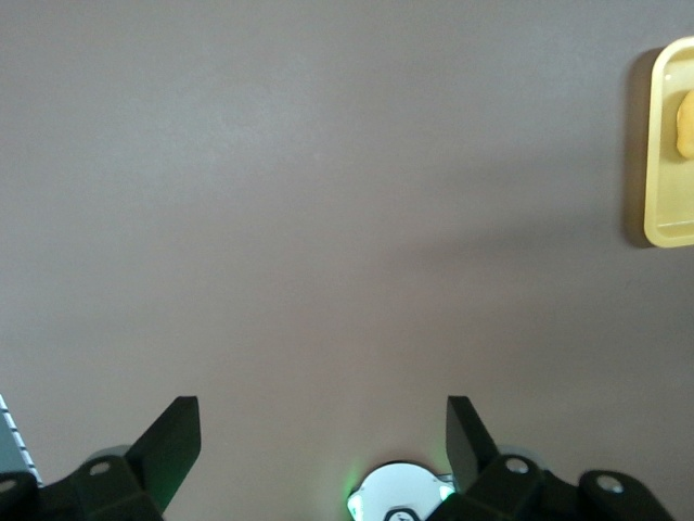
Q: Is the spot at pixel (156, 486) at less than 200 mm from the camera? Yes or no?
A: Yes.
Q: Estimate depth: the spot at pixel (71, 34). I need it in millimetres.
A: 561 mm.
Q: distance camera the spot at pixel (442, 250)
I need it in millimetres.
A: 613 mm.
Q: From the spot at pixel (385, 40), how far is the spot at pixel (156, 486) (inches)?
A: 22.0 in.
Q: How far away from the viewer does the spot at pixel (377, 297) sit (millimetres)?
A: 638 mm.
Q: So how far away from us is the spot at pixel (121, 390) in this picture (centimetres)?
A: 70.9 cm.
